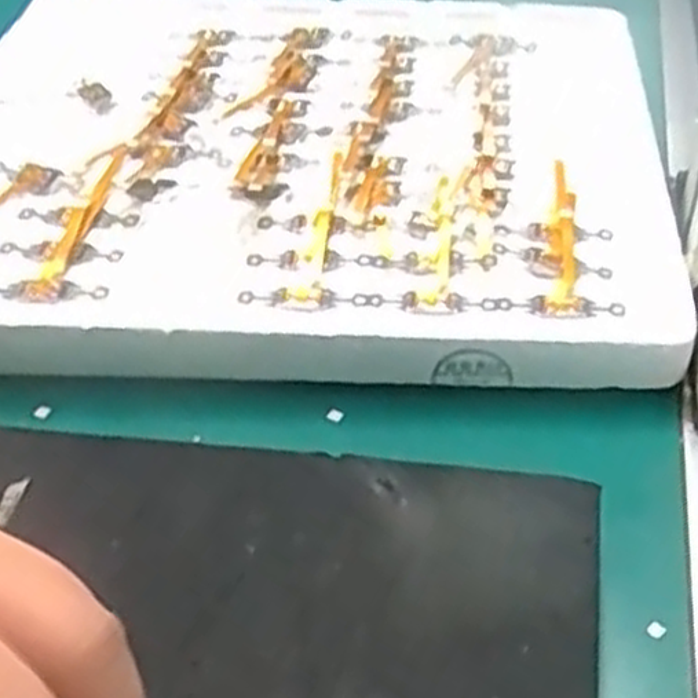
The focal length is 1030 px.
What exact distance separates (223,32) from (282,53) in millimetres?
28

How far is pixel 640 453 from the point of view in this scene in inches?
9.87

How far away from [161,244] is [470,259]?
89 mm

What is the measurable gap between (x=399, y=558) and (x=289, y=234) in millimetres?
129

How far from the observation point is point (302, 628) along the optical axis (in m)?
0.196

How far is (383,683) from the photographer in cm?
18.4

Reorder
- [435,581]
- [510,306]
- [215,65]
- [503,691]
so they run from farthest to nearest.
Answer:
[215,65] > [510,306] > [435,581] > [503,691]

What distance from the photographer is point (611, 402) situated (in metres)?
0.261

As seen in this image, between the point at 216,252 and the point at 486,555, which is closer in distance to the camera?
the point at 486,555

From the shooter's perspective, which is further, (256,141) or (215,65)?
(215,65)

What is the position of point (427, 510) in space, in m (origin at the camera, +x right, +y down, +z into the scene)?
(0.017, 0.034, 0.215)

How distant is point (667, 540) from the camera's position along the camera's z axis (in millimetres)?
232

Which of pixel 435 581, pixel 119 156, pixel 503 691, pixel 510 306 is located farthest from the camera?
pixel 119 156

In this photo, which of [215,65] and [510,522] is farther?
[215,65]

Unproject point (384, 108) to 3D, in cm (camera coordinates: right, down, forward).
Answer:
(1.3, -8.2, 36.0)

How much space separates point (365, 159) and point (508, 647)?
192 millimetres

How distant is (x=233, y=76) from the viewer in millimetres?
387

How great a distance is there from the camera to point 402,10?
1.344 feet

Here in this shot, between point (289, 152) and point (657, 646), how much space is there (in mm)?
201

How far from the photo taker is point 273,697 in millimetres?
184

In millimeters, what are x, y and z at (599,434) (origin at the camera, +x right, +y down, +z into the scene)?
(64, 22, 256)

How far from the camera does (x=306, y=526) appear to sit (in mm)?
215
